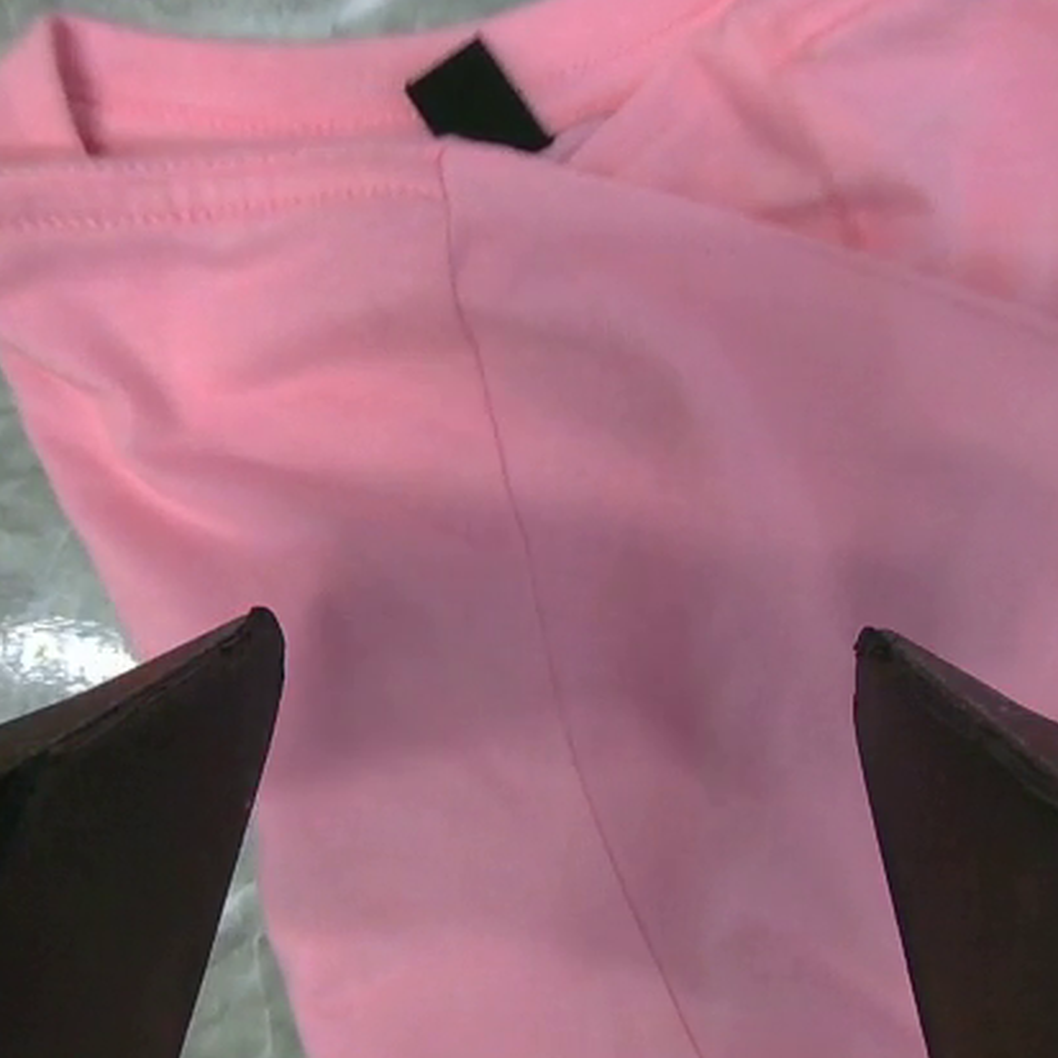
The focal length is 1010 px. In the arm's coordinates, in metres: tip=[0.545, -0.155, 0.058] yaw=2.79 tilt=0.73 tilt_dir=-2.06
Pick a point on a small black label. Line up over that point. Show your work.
Small black label: pixel (475, 93)
Going straight down, the gripper lands at: (547, 585)
Gap right in the picture: about -0.013 m
Gap up in the picture: about 0.087 m
Picture right, in the arm's axes = (cos(yaw), sin(yaw)) = (cos(2.79), sin(2.79)) = (-0.939, 0.344)
Picture up, in the arm's axes = (-sin(yaw), cos(yaw)) = (-0.344, -0.939)
Move = gap right * picture right + gap up * picture up = -0.013 * (-0.939, 0.344) + 0.087 * (-0.344, -0.939) = (-0.018, -0.086) m
Target = tip + move = (0.545, -0.155) + (-0.018, -0.086) = (0.527, -0.241) m
Distance to move = sqrt((-0.018)^2 + (-0.086)^2) = 0.088 m
Lined up already (within 0.02 m)? 0.088 >= 0.02, so no
